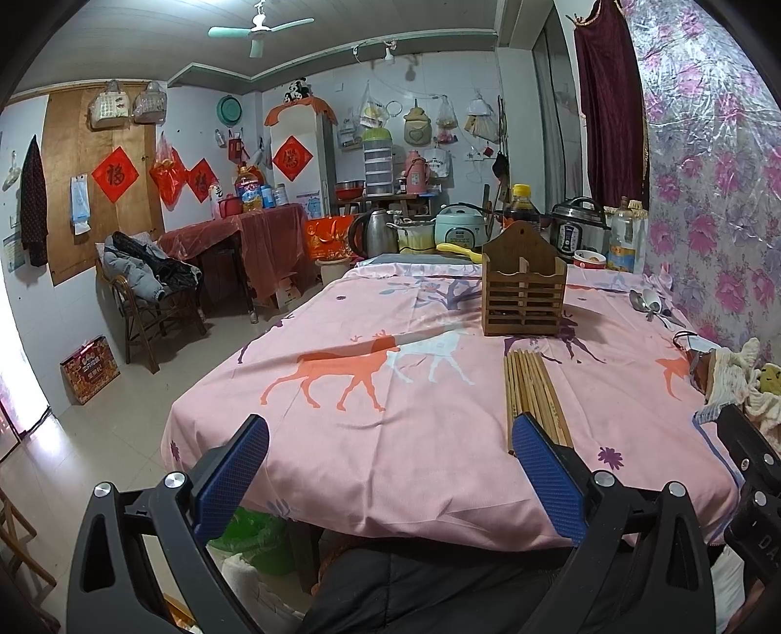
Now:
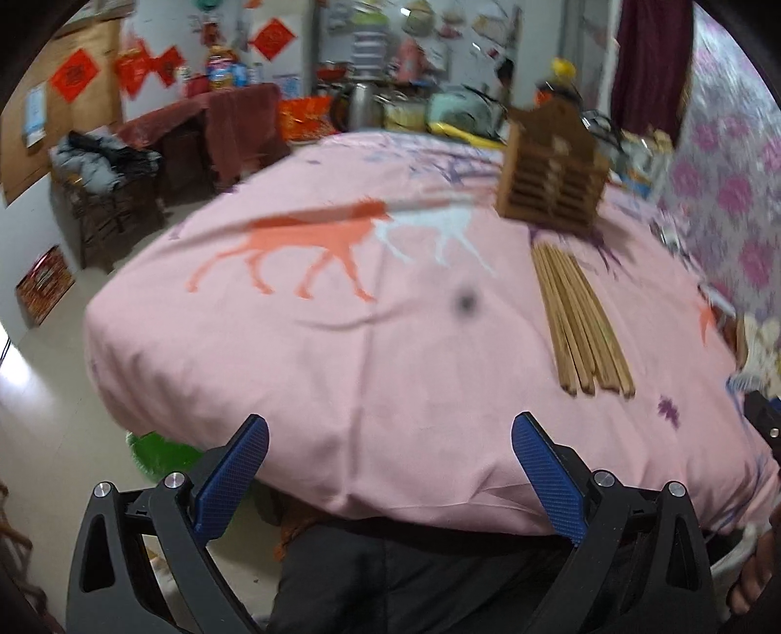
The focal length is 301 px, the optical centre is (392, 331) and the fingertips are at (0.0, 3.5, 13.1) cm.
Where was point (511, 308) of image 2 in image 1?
[478, 406]
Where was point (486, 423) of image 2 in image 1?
[449, 477]
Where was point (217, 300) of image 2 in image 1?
[282, 411]
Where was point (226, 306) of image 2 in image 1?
[289, 415]
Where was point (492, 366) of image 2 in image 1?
[457, 445]
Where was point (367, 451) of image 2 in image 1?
[377, 493]
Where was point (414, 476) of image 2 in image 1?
[404, 506]
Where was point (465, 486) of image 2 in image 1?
[433, 511]
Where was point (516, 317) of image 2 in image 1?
[481, 412]
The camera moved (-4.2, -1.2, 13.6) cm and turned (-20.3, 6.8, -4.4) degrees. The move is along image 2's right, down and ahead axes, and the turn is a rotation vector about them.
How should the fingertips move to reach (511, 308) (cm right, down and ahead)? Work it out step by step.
In image 1: (478, 406)
Lens distortion: small
Corrected for the turn = (478, 406) rotated by (20.3, -6.8, 4.4) degrees = (437, 302)
Parallax in x = 437 - 511 = -74 px
Pixels from centre = 437 - 392 = 45 px
Depth = (focal length * move right - pixels from centre * move ahead) / parallax = (301 * (-4.2) - 45 * 13.6) / (-74) = (-1264.2 - 612) / (-74) = -1876.2 / (-74) = 25.4 cm
Right of the camera ≈ 10.6 cm
Down from the camera ≈ -2.1 cm
From the fingertips = (right, down, depth) - fingertips = (10.6, -2.1, 25.4) - (0.0, 3.5, 13.1) = (10.6, -5.6, 12.3) cm
Between the fingers? no
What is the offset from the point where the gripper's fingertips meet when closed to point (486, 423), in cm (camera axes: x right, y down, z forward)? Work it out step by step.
In image 1: (449, 477)
Lens distortion: large, but it has little effect on this depth
Corrected for the turn = (449, 477) rotated by (20.3, -6.8, 4.4) degrees = (402, 361)
Parallax in x = 402 - 486 = -84 px
Pixels from centre = 402 - 392 = 10 px
Depth = (focal length * move right - pixels from centre * move ahead) / parallax = (301 * (-4.2) - 10 * 13.6) / (-84) = (-1264.2 - 136) / (-84) = -1400.2 / (-84) = 16.7 cm
Right of the camera ≈ 5.6 cm
Down from the camera ≈ 5.4 cm
From the fingertips = (right, down, depth) - fingertips = (5.6, 5.4, 16.7) - (0.0, 3.5, 13.1) = (5.6, 1.9, 3.6) cm
Between the fingers? no
